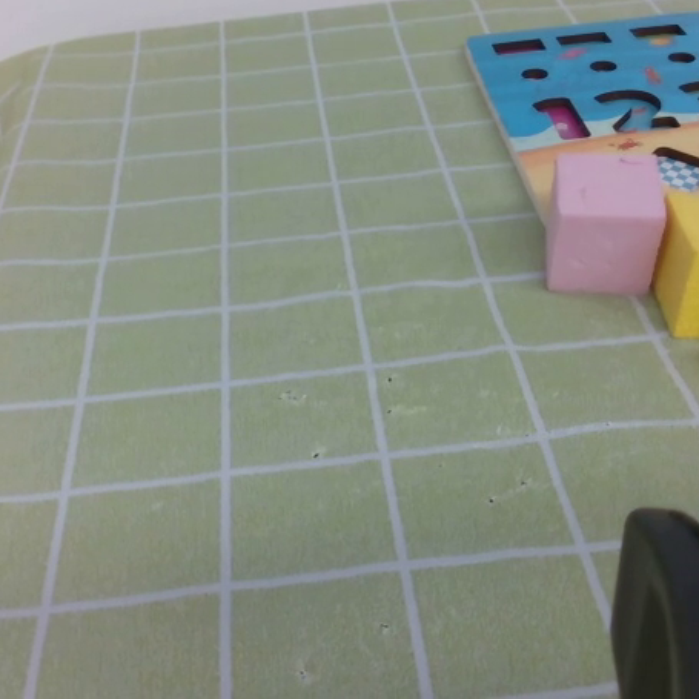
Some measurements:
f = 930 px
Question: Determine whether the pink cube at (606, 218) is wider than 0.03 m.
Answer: Yep.

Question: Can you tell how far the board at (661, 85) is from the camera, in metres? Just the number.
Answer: 0.487

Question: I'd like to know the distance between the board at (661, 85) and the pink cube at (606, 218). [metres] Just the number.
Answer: 0.182

